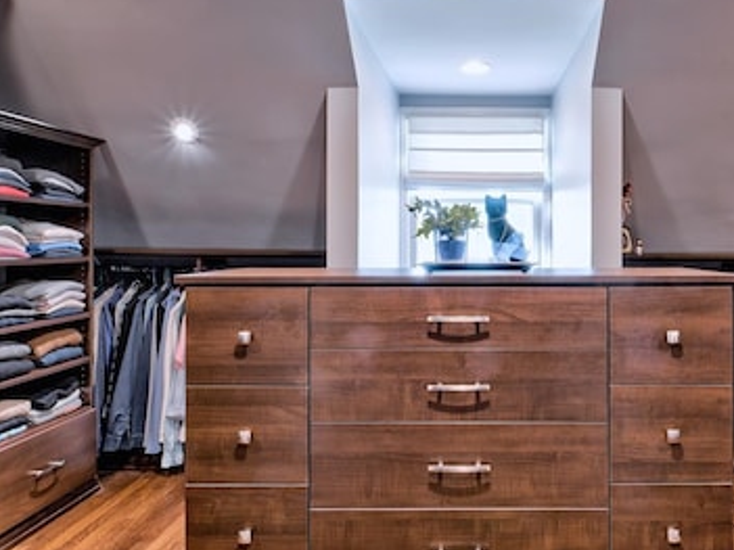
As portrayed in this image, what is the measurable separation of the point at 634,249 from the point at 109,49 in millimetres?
2837

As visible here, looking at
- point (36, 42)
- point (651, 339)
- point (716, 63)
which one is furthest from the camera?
point (36, 42)

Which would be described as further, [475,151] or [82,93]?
[475,151]

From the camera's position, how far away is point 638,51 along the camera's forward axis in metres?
2.48

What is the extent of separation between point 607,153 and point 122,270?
2.89 meters

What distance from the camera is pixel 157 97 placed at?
302 cm

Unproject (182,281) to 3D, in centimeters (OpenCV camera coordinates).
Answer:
(-44, 1, 154)

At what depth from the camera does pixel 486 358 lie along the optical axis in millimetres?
1452

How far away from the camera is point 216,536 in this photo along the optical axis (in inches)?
62.2

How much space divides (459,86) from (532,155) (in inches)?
27.4

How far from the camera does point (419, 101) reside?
375 cm

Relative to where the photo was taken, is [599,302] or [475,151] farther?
[475,151]

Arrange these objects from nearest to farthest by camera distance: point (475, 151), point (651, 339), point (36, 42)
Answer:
point (651, 339), point (36, 42), point (475, 151)

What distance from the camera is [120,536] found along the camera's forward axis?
2.72 metres

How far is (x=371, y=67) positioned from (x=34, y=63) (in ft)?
5.28

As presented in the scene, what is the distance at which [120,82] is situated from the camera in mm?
2999

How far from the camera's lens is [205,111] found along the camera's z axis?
120 inches

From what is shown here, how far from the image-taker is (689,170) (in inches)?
110

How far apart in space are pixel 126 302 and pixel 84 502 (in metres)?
0.99

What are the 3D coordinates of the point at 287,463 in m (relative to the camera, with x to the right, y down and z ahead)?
(-0.18, 0.47, 1.54)

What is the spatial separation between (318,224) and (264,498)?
1966 millimetres

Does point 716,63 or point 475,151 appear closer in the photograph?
point 716,63

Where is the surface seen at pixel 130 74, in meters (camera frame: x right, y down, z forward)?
(-1.12, -1.00, 2.96)
